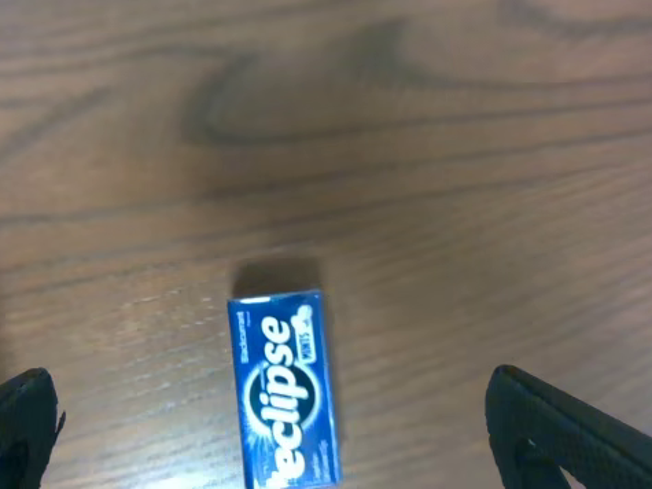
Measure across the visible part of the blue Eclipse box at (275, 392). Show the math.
True size ≈ 3.7 cm
Opposite edges: (238, 396), (329, 387)
Size in pixels = √((329 − 238)² + (396 − 387)²) = 91 px
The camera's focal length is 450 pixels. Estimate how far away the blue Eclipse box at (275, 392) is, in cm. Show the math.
Depth = focal length × true size ÷ size in pixels = 450 × 3.7 ÷ 91 = 18.3 cm
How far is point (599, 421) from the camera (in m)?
0.065
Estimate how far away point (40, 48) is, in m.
0.221
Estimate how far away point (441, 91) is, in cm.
21.7
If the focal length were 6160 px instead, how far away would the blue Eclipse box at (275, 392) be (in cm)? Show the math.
Depth = focal length × true size ÷ size in pixels = 6160 × 3.7 ÷ 91 = 250.5 cm
